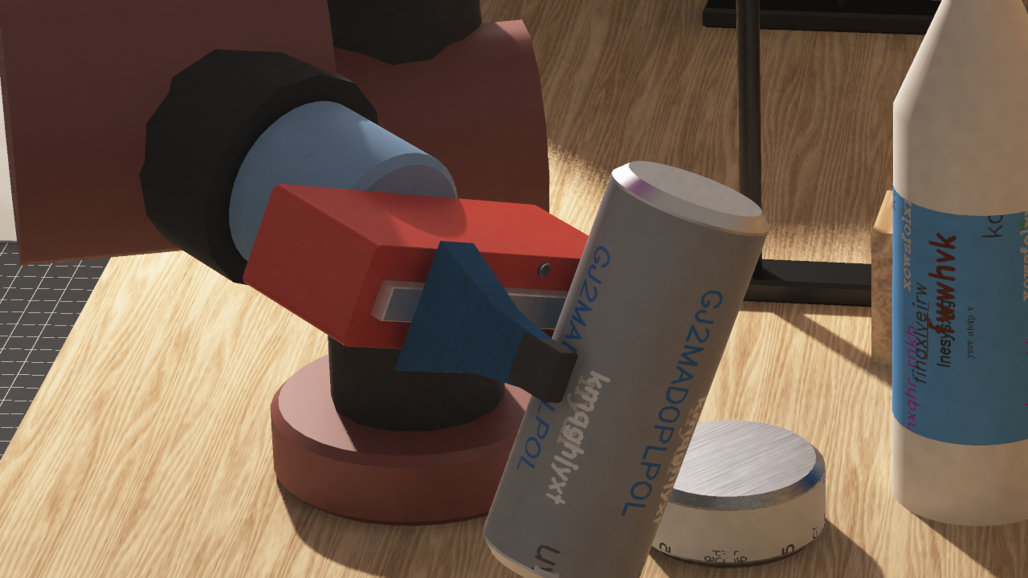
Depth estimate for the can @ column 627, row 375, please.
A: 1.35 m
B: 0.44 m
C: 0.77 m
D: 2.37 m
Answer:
A: 1.35 m
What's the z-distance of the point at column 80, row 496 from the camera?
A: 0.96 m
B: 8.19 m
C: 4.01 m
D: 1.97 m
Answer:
D: 1.97 m
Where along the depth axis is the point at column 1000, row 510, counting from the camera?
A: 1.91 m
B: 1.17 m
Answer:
A: 1.91 m
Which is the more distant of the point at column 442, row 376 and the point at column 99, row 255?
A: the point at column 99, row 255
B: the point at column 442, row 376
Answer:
B: the point at column 442, row 376
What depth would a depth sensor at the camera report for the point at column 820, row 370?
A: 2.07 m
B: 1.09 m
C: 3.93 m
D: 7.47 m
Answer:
A: 2.07 m
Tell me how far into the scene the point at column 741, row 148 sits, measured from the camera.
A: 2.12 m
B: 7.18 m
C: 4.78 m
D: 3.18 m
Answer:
A: 2.12 m
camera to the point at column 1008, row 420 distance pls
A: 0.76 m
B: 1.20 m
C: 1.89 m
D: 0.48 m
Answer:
C: 1.89 m
